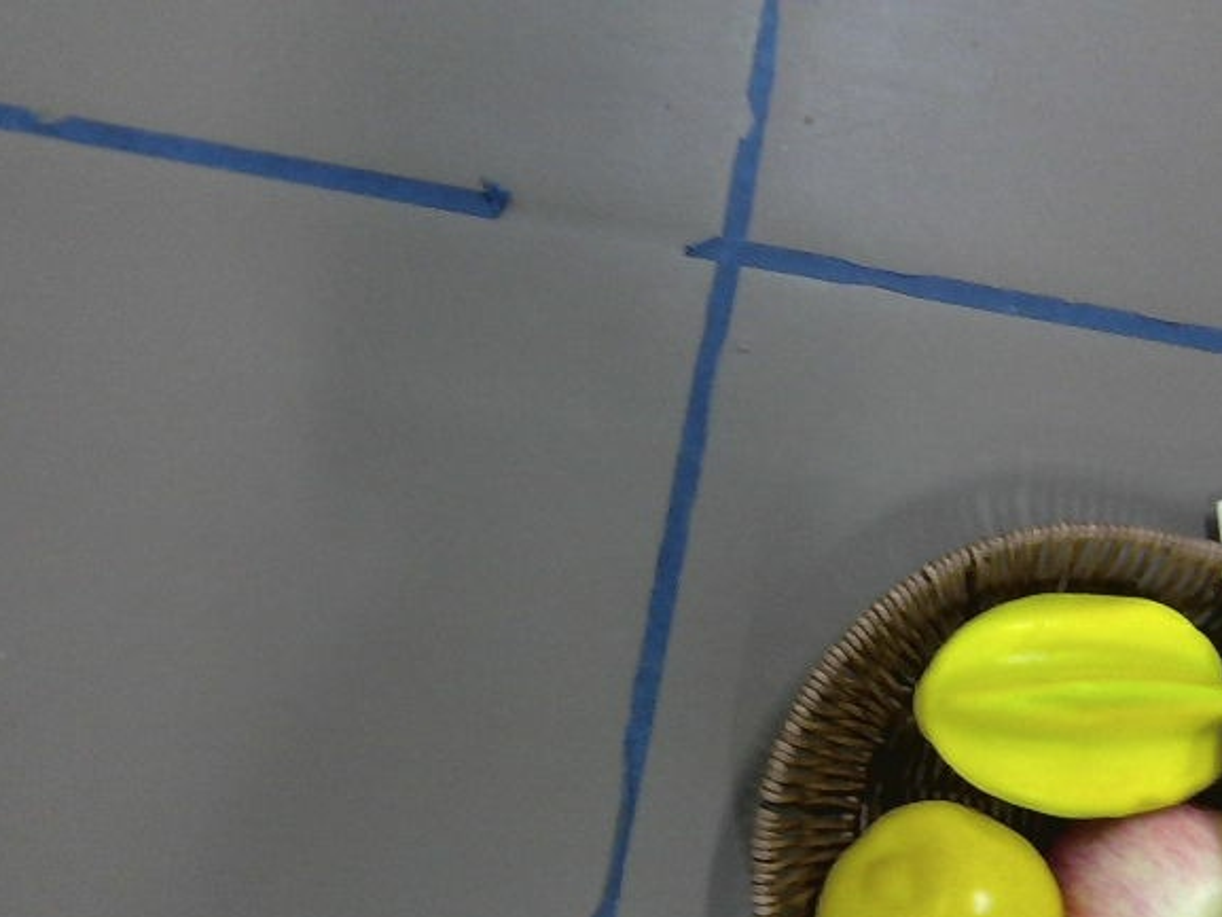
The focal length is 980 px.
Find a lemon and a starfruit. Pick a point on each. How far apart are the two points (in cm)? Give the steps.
Lemon: at (939, 911), depth: about 29.6 cm
Starfruit: at (1076, 704), depth: about 30.4 cm
Gap in the image plane: about 7.6 cm
Depth gap = 30.4 - 29.6 = 0.8 cm
Total distance = sqrt(gap in the image plane^2 + depth gap^2) = sqrt(7.6^2 + 0.8^2) = 7.6 cm
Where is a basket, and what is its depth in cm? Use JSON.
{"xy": [850, 757], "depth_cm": 35.0}
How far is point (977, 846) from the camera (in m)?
0.31
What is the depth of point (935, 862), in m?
0.30
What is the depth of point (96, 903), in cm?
35.4
